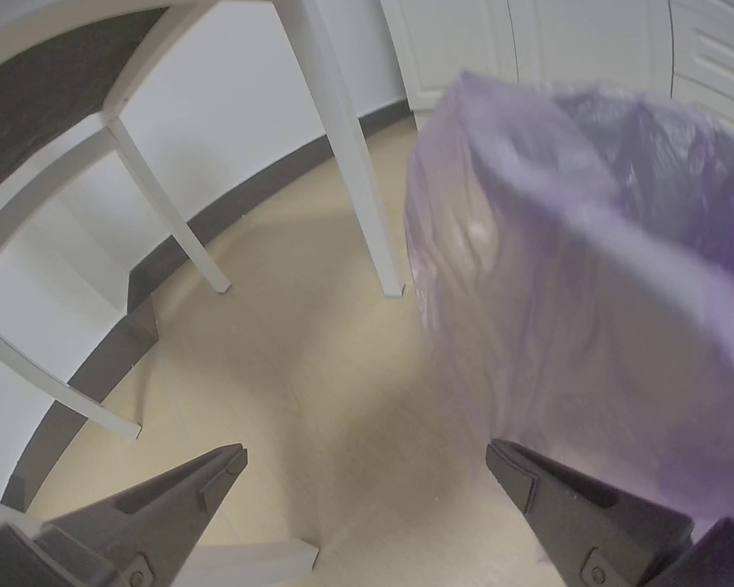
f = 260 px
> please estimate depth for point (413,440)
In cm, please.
I'd estimate 22.8 cm.
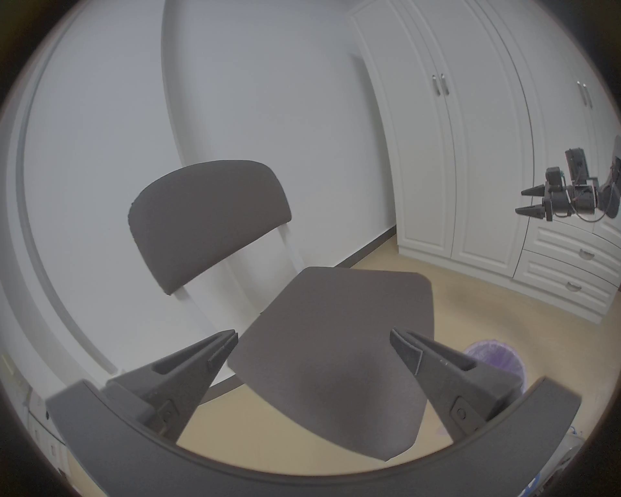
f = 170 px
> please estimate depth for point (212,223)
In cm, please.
I'd estimate 30.7 cm.
